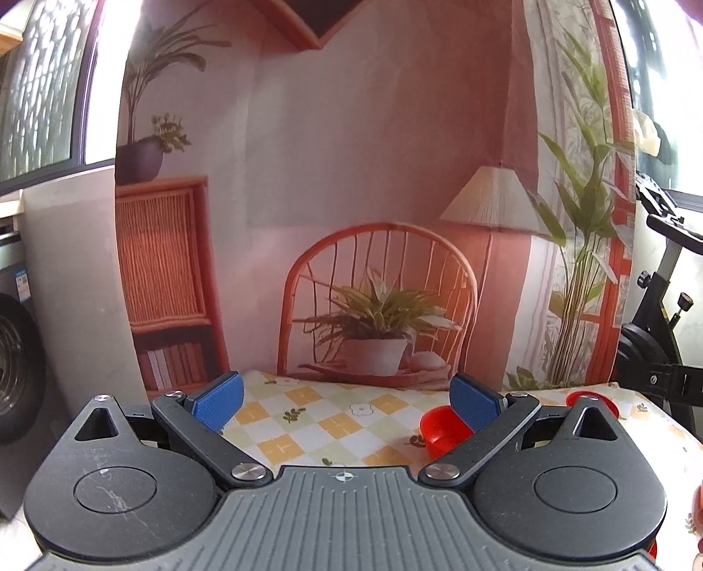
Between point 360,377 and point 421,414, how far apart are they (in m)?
0.20

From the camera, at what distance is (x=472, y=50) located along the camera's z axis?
493mm

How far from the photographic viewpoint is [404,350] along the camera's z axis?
72.3 centimetres

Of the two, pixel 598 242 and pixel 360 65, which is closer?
pixel 360 65

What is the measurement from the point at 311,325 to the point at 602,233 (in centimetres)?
76.1

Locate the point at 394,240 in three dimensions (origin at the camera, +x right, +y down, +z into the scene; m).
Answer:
(0.095, -0.108, 0.618)

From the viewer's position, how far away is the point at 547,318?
0.71 m

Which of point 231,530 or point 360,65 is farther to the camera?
point 360,65

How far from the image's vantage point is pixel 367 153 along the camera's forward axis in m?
0.56

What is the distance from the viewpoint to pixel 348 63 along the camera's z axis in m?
0.49

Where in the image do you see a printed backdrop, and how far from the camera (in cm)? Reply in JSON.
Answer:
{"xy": [374, 219], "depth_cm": 60.0}

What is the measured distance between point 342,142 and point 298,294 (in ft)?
1.00

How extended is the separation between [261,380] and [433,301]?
39.7 centimetres

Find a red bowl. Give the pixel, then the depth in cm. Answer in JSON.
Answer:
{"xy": [439, 430], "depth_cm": 49.5}

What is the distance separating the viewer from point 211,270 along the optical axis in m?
0.61

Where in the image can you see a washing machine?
(17, 351)

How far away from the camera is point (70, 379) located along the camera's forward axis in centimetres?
97.5

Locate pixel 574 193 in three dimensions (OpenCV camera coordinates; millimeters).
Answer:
(543, -245, 610)

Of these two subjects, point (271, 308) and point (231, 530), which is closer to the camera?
point (231, 530)

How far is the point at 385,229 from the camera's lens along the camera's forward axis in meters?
0.61
